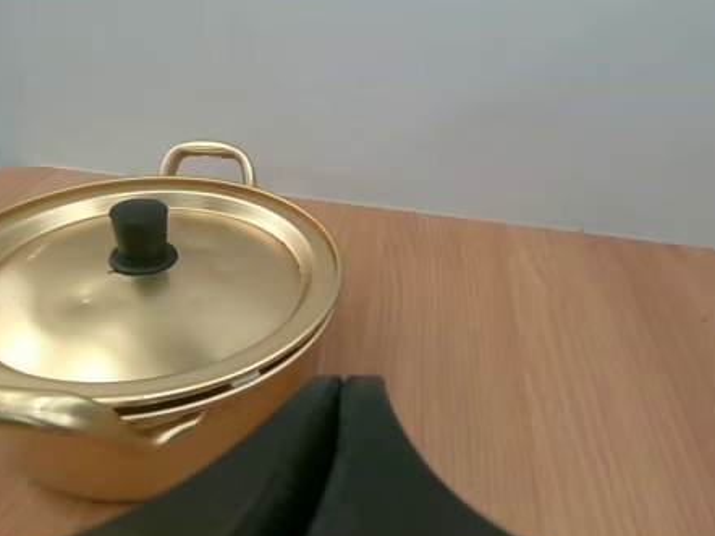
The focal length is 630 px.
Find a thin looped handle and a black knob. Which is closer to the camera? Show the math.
Thin looped handle: pixel (203, 148), depth ≈ 36.2 cm
Black knob: pixel (141, 251), depth ≈ 25.4 cm
Comparison: 25.4 < 36.2
Closer: black knob
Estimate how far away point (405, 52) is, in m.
0.437
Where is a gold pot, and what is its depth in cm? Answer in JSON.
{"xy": [123, 365], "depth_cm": 21.8}
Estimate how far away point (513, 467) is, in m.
0.290
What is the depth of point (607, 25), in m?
0.420
